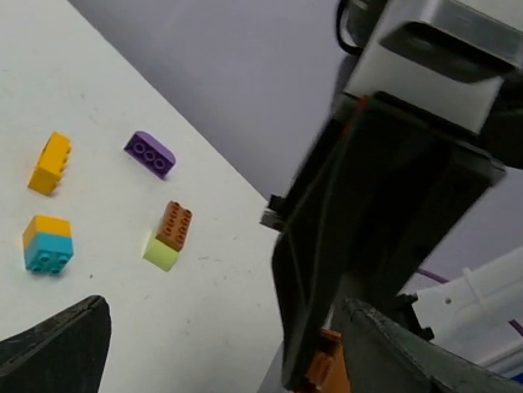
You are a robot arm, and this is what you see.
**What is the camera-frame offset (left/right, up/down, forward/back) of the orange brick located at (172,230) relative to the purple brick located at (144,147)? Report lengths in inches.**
1.9 in right, then 4.3 in down, then 3.0 in back

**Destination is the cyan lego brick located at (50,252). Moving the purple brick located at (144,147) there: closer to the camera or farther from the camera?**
closer

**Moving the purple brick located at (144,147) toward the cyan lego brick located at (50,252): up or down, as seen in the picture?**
down

